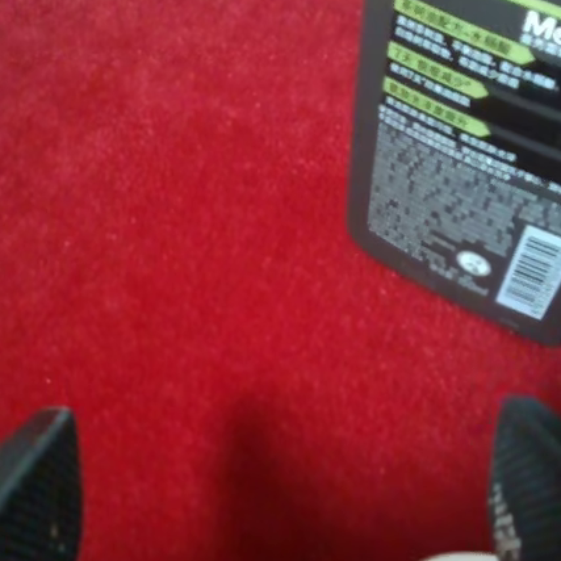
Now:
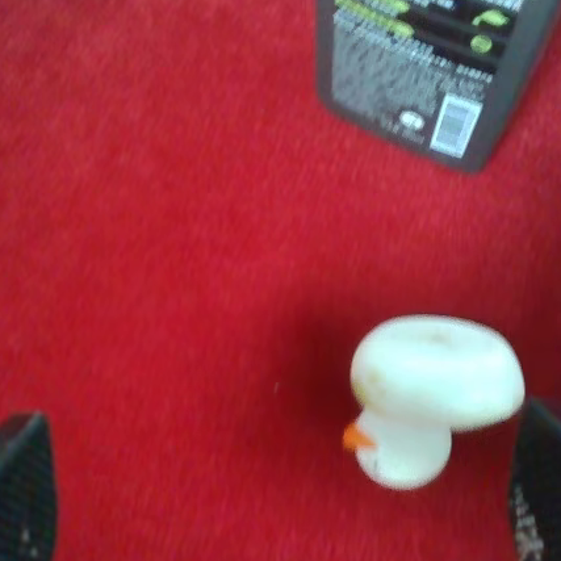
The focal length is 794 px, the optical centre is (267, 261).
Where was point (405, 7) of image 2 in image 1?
[482, 91]
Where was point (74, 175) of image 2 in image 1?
[21, 302]
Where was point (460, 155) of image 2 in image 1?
[539, 315]
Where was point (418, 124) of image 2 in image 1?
[483, 268]
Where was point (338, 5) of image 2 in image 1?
[386, 93]
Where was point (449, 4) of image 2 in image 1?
[551, 83]
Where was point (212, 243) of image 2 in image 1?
[189, 408]
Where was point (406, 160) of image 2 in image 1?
[461, 320]
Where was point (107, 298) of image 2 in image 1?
hidden
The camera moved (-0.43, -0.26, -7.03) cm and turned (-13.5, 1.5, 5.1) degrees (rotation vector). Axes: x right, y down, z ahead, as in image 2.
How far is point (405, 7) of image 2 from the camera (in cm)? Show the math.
Same point in image 1: (482, 91)
Lens distortion: small
Without the rotation = (482, 91) rotated by (13.5, -1.5, -5.1) degrees = (451, -137)
Shift in y = -137 − 7 = -144 px
Pixels from centre = -137 − 261 = -398 px
Depth = (focal length × move down − pixels from centre × move ahead) / shift = (794 × (-0.26) − (-398) × (-7.03)) / (-144) = (-206.44 − 2797.94) / (-144) = -3004.38 / (-144) = 20.9 cm
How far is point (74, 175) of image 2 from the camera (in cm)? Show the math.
Same point in image 1: (21, 302)
Lens distortion: small
Without the rotation = (21, 302) rotated by (13.5, -1.5, -5.1) degrees = (-9, 136)
Shift in x = -9 − 74 = -83 px
Pixels from centre = -9 − 267 = -276 px
Depth = (focal length × move right − pixels from centre × move ahead) / shift = (794 × (-0.43) − (-276) × (-7.03)) / (-83) = (-341.42 − 1940.28) / (-83) = -2281.7 / (-83) = 27.5 cm
